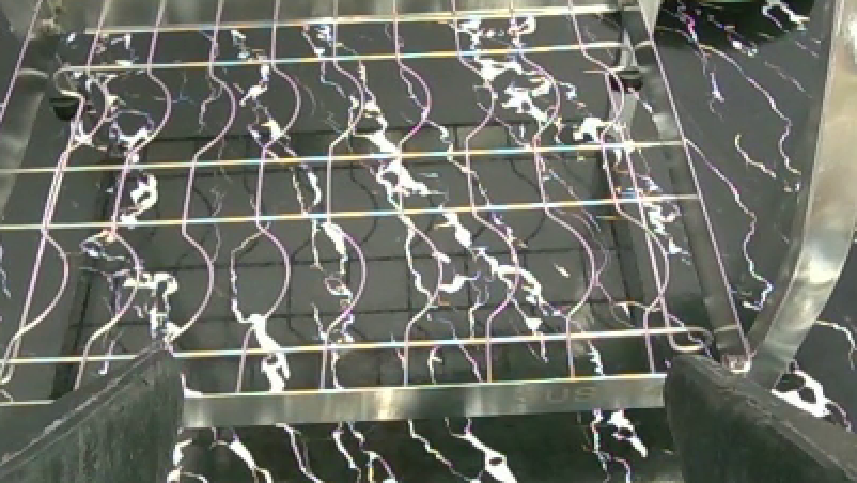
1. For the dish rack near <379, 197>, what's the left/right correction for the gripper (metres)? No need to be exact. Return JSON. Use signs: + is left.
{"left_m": 0.04}
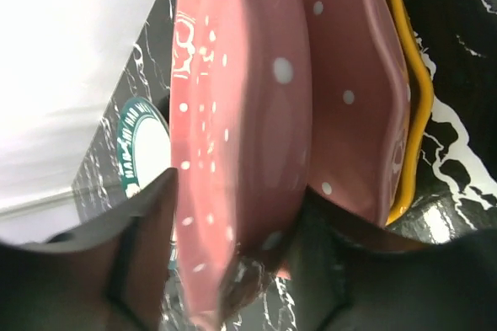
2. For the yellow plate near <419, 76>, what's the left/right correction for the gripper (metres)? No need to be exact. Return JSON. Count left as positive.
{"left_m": -0.07}
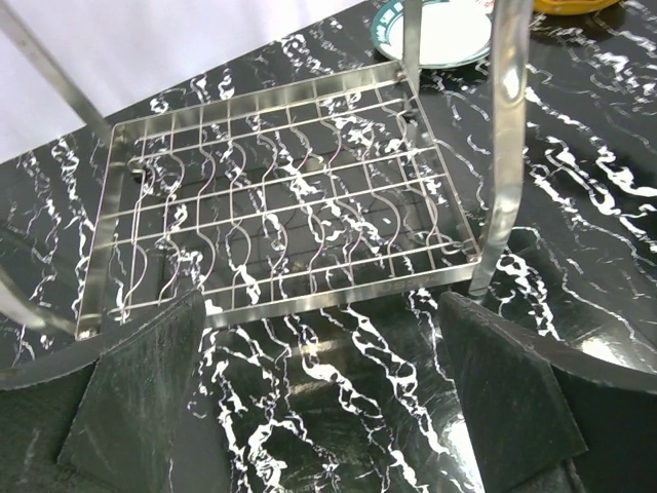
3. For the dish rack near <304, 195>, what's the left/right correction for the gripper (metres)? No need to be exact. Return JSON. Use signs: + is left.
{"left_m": 0.03}
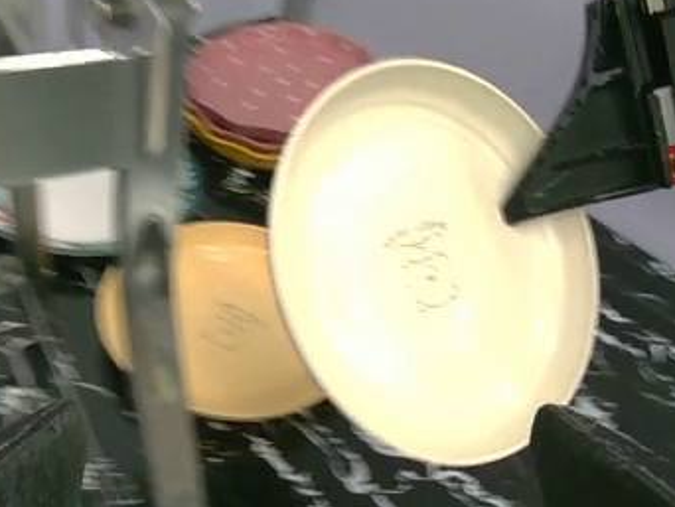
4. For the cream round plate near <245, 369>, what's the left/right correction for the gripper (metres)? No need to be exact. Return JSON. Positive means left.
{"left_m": 0.06}
